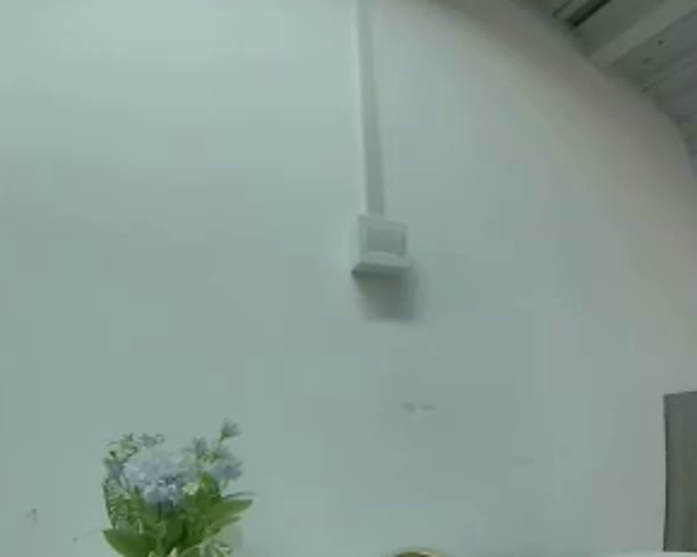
Given the spot at column 210, row 445 and the spot at column 155, row 507, return the one farther from the camera.
spot at column 210, row 445
I'd like to know the distance between the spot at column 532, row 212 and the spot at column 493, row 169. (in metres) Leave out the unit.
0.129
Which has the larger depth value, the spot at column 652, row 212 or the spot at column 493, row 169?
spot at column 652, row 212
depth from camera for the spot at column 179, row 253
(in metres) Leave out the unit.
0.503
what's the real distance the spot at column 429, row 301 to the spot at column 210, row 445
(in metres) Leave out the unit.
0.413
Has the spot at column 429, row 301 got more than 1 m of space between it and the camera?
No.
What's the spatial distance between the spot at column 652, row 212 and the spot at column 179, row 253, in metres? Leave out the unit.
1.409
